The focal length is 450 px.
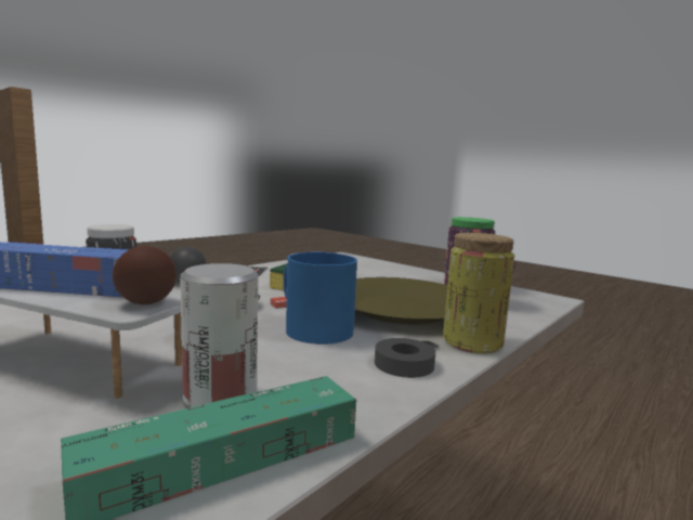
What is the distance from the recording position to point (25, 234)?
7.341 ft

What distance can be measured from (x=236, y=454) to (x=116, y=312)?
0.616 ft

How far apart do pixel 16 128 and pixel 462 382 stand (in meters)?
2.506

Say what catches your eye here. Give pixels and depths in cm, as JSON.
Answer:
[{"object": "jar", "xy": [479, 291], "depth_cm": 53.4}, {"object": "mug", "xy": [319, 297], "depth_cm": 54.7}, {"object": "ball", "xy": [144, 275], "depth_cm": 40.4}, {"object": "plate", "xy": [401, 299], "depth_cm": 76.5}]

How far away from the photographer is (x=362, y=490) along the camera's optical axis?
1229 mm

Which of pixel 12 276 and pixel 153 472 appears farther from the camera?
pixel 12 276

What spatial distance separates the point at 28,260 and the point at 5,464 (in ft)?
0.711

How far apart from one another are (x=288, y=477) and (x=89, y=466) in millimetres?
126

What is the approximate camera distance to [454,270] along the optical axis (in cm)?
55.4

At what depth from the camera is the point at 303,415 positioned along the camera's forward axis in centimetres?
33.1

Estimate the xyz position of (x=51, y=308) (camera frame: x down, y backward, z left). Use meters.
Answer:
(0.044, -0.410, 0.271)

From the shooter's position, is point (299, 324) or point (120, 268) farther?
point (299, 324)

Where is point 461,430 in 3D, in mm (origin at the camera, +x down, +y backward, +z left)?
(590, -1544, -399)

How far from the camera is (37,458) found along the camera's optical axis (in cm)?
32.0

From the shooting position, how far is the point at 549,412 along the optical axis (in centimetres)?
169.8

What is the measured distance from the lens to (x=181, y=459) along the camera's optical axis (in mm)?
285

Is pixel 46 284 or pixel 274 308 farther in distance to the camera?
pixel 274 308

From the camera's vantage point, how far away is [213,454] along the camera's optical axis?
0.297 meters
